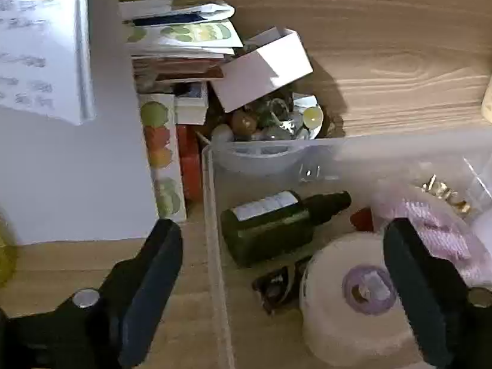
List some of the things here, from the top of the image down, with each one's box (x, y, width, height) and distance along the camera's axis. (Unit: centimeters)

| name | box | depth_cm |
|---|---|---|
| white small box | [211, 28, 101, 84] | 26.0 |
| white small box | [175, 81, 34, 45] | 22.5 |
| dark green dropper bottle | [220, 191, 132, 76] | 23.0 |
| beige tape roll | [300, 233, 111, 133] | 15.8 |

